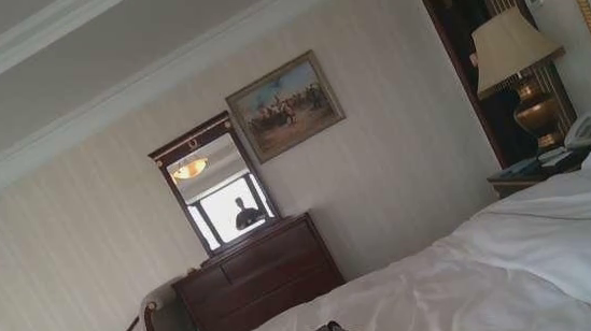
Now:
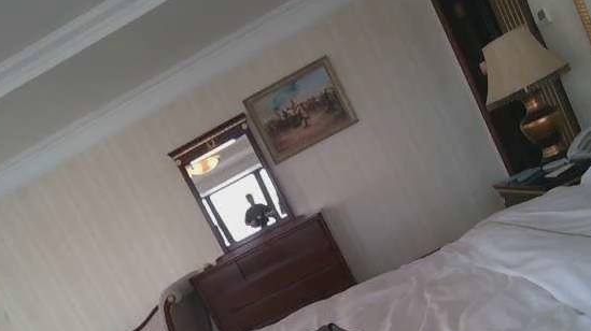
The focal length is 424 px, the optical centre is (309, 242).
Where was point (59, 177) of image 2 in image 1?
[36, 182]
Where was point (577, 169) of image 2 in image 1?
[576, 157]
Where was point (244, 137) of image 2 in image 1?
[228, 136]
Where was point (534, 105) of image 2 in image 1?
[528, 92]
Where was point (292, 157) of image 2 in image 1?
[277, 156]
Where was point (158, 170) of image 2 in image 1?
[139, 172]
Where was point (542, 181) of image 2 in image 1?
[538, 170]
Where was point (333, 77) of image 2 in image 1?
[318, 73]
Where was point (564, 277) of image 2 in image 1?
[574, 267]
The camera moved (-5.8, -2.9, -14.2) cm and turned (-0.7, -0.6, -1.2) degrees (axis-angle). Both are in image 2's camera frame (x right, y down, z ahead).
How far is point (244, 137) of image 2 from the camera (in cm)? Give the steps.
In image 1: (228, 136)
Lens distortion: small
Without the rotation = (228, 136) rotated by (0.7, 0.6, 1.2) degrees = (235, 129)
Disparity in x = 235 - 244 = -9 px, too small to triangulate
Estimated depth ≈ 358.2 cm
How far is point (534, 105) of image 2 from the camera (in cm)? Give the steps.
In image 1: (528, 92)
Lens distortion: small
Without the rotation = (528, 92) rotated by (0.7, 0.6, 1.2) degrees = (538, 90)
Disparity in y = 90 - 105 = -15 px
Pixels from centre = 90 - 242 = -152 px
Depth = (focal length · move down - pixels from centre · move ahead) / disparity = (424 · (-2.9) - (-152) · (-14.2)) / (-15) = (-1229.6 - 2158.4) / (-15) = -3388 / (-15) = 225.9 cm
